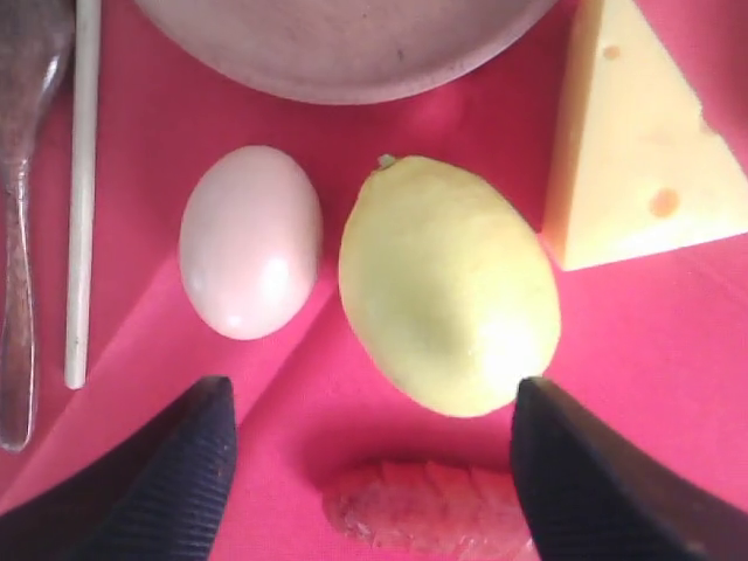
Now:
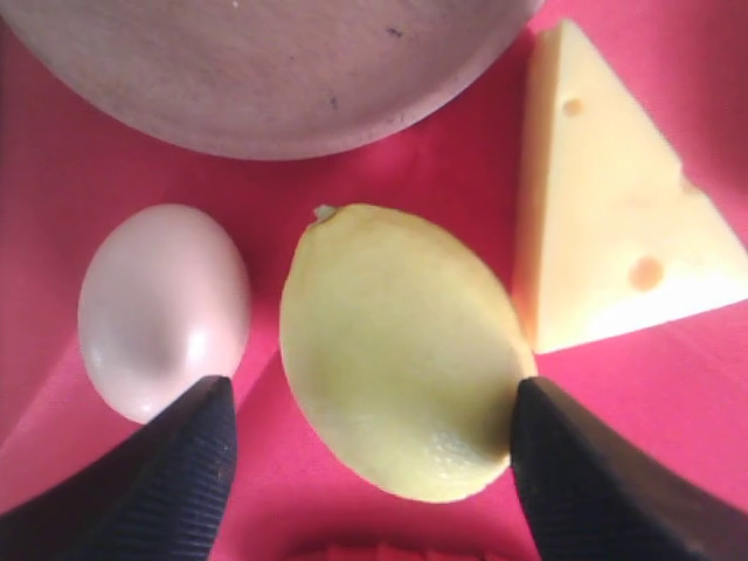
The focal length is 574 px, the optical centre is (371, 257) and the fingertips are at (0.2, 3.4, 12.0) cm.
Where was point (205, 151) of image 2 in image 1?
[287, 97]
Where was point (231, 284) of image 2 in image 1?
[309, 218]
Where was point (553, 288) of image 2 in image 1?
[582, 213]
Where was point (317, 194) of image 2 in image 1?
[382, 141]
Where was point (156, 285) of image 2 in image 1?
[246, 218]
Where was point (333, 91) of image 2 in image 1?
[400, 44]
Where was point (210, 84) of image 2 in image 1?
[293, 39]
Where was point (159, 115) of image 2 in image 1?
[250, 66]
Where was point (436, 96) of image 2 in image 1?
[492, 46]
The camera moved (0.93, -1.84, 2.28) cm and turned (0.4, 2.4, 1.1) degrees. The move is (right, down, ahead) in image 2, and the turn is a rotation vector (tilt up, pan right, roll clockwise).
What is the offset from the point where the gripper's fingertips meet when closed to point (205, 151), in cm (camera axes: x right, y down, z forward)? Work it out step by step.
Match in image 1: (287, 97)
Lens distortion: small
Corrected for the turn = (287, 97) rotated by (-0.4, -2.4, -1.1) degrees = (259, 102)
Shift in x = 259 - 205 = 54 px
Pixels from centre = 259 - 371 = -112 px
Depth = (focal length * move right - pixels from centre * move ahead) / shift = (574 * 0.93 - (-112) * 2.28) / 54 = (533.82 - (-255.36)) / 54 = 789.18 / 54 = 14.6 cm
Right of the camera = (x - centre x) * depth / focal length = (205 - 371) * 14.6 / 574 = -4.2 cm
Down from the camera = (y - centre y) * depth / focal length = (151 - 257) * 14.6 / 574 = -2.7 cm
From the fingertips = (right, down, depth) - fingertips = (-4.2, -2.7, 14.6) - (0.2, 3.4, 12.0) = (-4.4, -6.1, 2.6) cm
Is that point where the fingertips would close? no
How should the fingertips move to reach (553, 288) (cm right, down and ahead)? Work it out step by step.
Match in image 1: (582, 213)
Lens distortion: small
Corrected for the turn = (582, 213) rotated by (-0.4, -2.4, -1.1) degrees = (554, 214)
Shift in y = 214 - 288 = -74 px
Pixels from centre = 214 - 257 = -43 px
Depth = (focal length * move down - pixels from centre * move ahead) / shift = (574 * (-1.84) - (-43) * 2.28) / (-74) = (-1056.16 - (-98.04)) / (-74) = -958.12 / (-74) = 12.9 cm
Right of the camera = (x - centre x) * depth / focal length = (553 - 371) * 12.9 / 574 = 4.1 cm
Down from the camera = (y - centre y) * depth / focal length = (288 - 257) * 12.9 / 574 = 0.7 cm
From the fingertips = (right, down, depth) - fingertips = (4.1, 0.7, 12.9) - (0.2, 3.4, 12.0) = (3.9, -2.7, 0.9) cm
Is that point where the fingertips would close? no
